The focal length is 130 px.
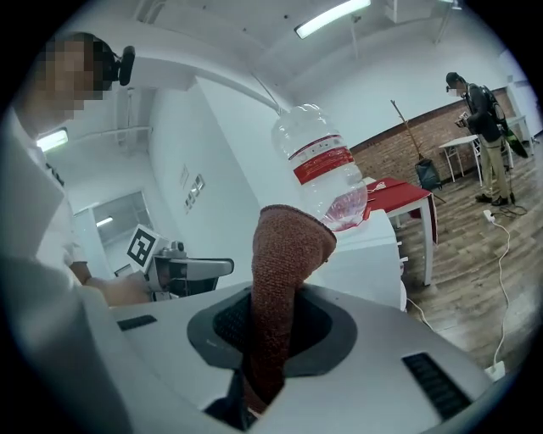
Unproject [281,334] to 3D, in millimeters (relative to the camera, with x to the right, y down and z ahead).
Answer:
(4, 82, 72)

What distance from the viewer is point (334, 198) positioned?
358 millimetres

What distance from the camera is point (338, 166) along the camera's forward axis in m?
0.334

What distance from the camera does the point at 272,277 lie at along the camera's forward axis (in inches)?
2.99

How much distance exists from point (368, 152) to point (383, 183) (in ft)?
4.967

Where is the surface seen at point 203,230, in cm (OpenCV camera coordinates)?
(-64.1, 10.7, 104.9)

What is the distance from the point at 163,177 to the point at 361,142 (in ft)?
10.864

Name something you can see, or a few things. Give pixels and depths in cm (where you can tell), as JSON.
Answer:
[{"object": "reddish-brown cloth", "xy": [285, 279], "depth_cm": 7.6}, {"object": "person", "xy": [476, 127]}]

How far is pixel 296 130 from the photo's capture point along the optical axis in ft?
1.127

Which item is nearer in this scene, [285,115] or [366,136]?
[285,115]

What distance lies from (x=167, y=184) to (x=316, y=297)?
1911 mm

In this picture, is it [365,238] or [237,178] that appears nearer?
[365,238]

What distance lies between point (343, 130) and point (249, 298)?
9.611 ft

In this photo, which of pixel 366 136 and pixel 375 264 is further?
pixel 366 136

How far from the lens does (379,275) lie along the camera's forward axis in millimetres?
306

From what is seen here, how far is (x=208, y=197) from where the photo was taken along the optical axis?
82.1cm

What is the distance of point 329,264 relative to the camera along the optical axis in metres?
0.394

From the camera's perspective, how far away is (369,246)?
0.304 metres
